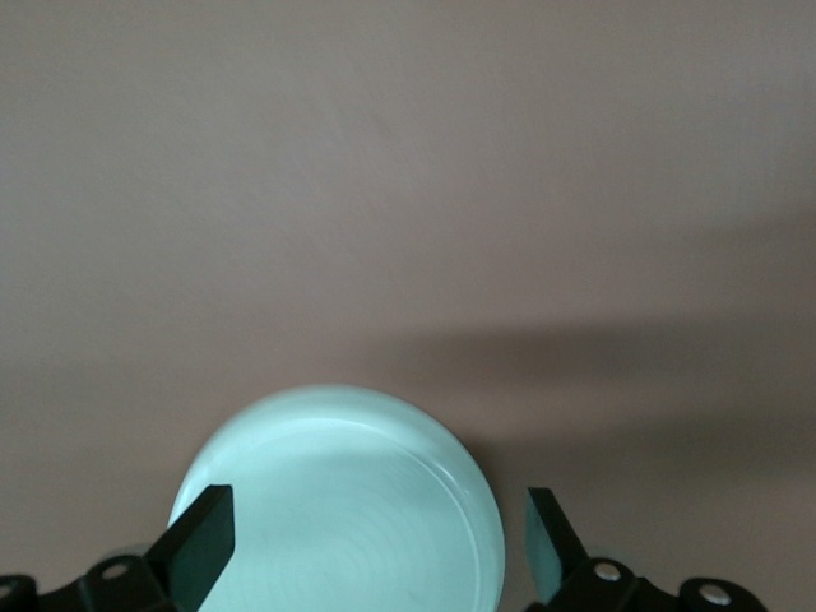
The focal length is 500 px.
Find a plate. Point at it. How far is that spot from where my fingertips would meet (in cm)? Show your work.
Where the fingertips would meet: at (380, 498), depth ≈ 16.4 cm
Plate: at (366, 510), depth ≈ 22.8 cm
Forward = object depth - fingertip depth = 22.8 - 16.4 = 6.4 cm
Right of the fingertips ≈ -1.1 cm
Down from the fingertips ≈ 3.0 cm
Distance = sqrt(forward^2 + right^2 + down^2) = sqrt(6.4^2 + (-1.1)^2 + 3.0^2) = 7.2 cm
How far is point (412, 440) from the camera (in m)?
0.22
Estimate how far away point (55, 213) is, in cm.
25.0
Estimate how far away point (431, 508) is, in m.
0.23
